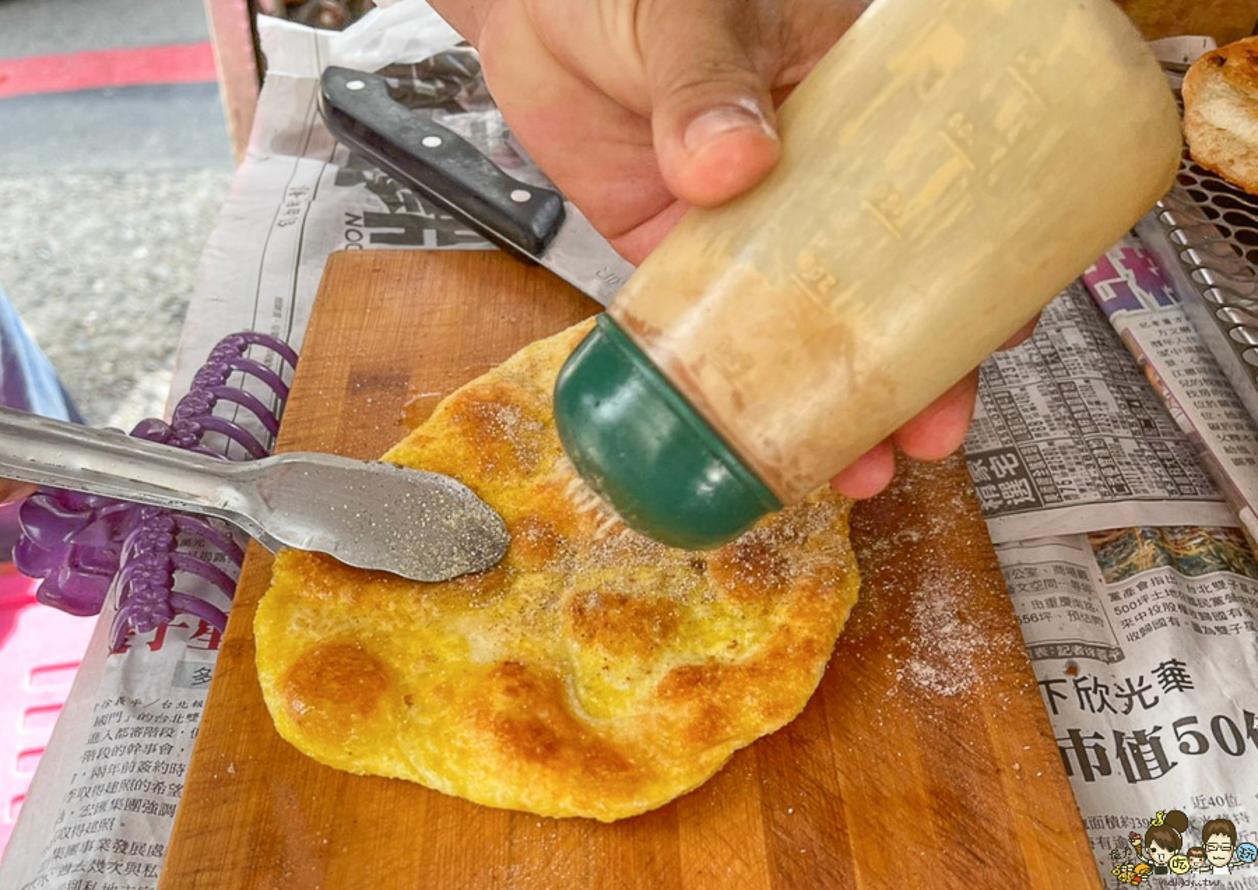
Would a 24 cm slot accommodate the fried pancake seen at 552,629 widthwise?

Yes

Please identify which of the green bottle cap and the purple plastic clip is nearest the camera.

green bottle cap

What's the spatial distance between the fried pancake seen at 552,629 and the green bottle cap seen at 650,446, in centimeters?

10.4

